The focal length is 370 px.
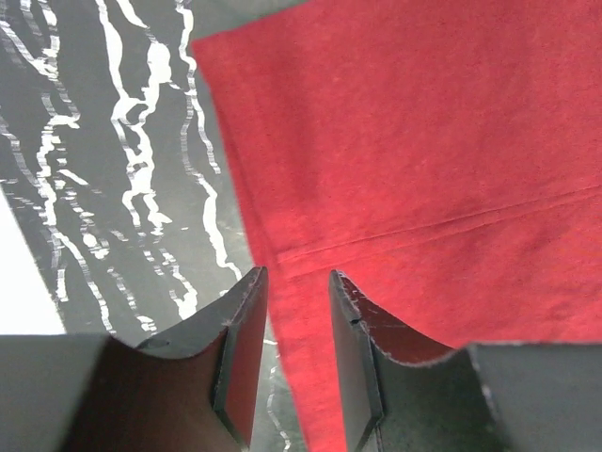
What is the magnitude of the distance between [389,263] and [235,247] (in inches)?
3.94

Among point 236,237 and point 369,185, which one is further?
point 236,237

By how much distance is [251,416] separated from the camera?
5.06 inches

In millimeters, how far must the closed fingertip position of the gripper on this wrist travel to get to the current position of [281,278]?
96

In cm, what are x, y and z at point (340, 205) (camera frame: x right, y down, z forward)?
(2.3, -1.4, 22.3)

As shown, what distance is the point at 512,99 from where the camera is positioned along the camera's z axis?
191 mm

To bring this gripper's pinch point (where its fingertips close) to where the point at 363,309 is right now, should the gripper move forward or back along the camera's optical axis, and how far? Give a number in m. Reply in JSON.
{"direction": "back", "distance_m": 0.049}

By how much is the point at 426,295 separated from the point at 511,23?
156mm

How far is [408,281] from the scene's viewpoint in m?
0.233

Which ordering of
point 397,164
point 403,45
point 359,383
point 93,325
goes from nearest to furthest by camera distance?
point 359,383 < point 403,45 < point 397,164 < point 93,325

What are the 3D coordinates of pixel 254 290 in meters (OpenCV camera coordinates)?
(-0.016, 0.020, 0.122)

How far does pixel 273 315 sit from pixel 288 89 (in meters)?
0.147

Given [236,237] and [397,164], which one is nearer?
[397,164]

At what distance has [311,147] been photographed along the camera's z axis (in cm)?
21.4

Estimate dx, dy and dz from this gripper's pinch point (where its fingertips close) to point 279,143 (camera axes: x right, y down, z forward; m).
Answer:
(-0.011, -0.070, 0.066)

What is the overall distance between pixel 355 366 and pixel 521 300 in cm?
18.3

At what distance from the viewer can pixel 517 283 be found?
22.4cm

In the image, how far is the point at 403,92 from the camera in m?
0.197

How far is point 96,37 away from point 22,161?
100 millimetres

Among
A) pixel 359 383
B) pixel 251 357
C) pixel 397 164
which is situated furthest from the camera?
pixel 397 164

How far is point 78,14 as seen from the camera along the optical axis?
207 mm

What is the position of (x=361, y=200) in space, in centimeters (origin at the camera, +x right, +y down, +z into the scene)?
(3.5, -1.8, 22.0)

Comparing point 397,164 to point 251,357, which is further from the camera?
point 397,164

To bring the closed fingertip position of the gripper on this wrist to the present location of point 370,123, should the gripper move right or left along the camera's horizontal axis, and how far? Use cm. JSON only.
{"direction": "right", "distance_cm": 4.0}

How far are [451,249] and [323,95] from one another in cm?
11.8

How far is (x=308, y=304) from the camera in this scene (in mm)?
247

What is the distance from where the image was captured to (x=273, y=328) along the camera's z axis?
0.848 ft
